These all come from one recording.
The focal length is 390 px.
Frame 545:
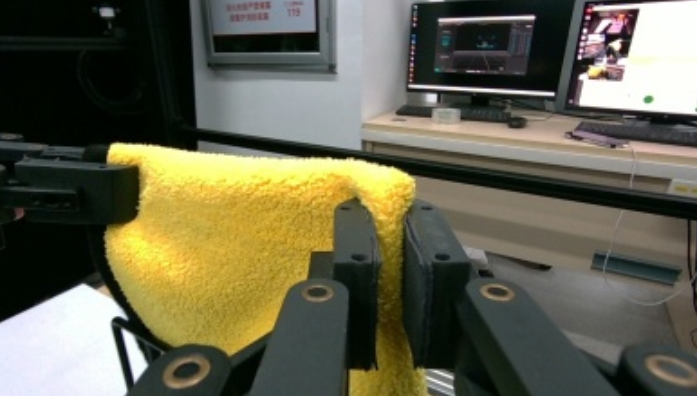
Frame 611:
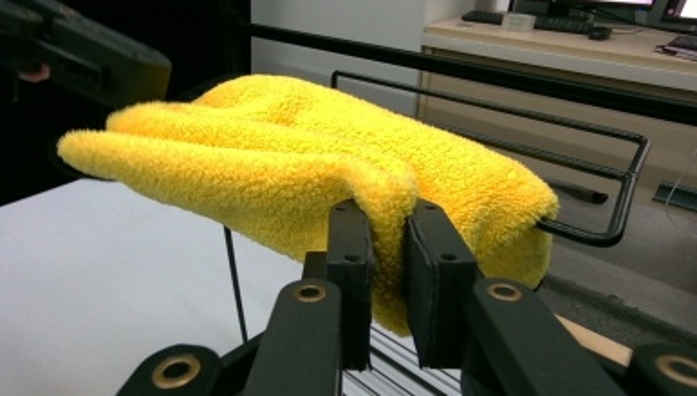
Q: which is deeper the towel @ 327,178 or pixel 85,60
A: pixel 85,60
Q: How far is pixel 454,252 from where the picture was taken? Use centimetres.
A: 7.5 centimeters
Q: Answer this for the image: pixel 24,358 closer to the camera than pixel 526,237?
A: no
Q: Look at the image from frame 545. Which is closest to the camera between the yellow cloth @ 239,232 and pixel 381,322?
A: pixel 381,322
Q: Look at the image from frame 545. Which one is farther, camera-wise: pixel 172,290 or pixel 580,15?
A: pixel 580,15
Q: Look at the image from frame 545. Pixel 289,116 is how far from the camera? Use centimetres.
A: 157.7 centimeters
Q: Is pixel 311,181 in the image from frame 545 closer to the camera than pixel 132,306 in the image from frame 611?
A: yes
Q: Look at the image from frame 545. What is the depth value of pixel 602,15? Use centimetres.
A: 129.0 centimeters
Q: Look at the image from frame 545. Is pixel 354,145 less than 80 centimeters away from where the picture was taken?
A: no
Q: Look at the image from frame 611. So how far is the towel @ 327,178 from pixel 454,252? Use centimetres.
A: 4.2 centimeters
